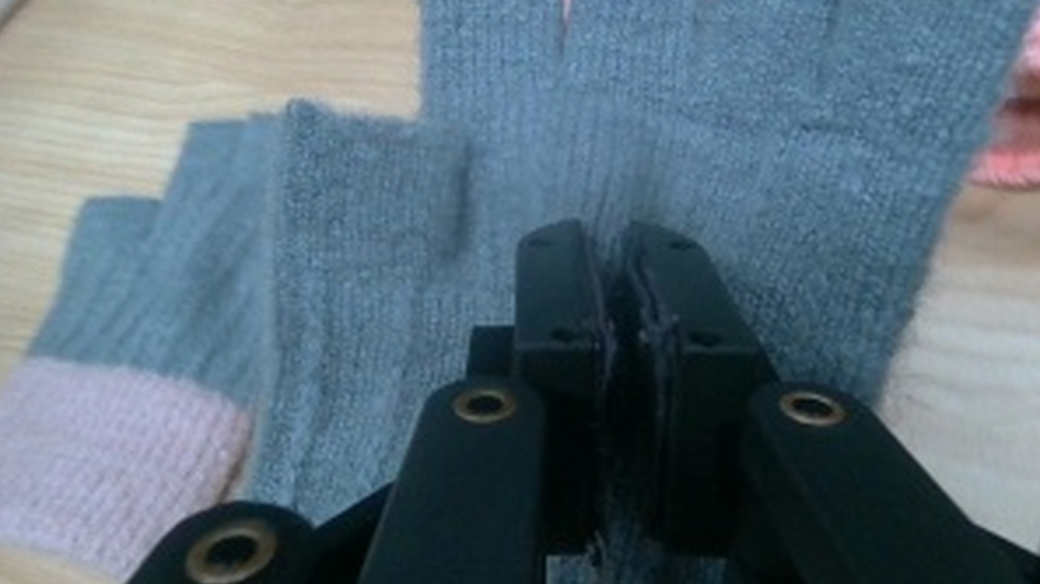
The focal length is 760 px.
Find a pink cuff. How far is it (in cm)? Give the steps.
Pixel: (99, 456)
Edge pixels: (61, 555), (106, 368)
Size in the image = √((106 - 61)² + (555 - 368)²) = 192 px
True size ≈ 5.1 cm
Depth = focal length × true size / size in the image = 760 × 5.1 / 192 = 20.2 cm
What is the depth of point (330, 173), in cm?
11.8
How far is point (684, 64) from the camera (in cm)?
11.4
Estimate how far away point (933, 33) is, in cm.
9.8
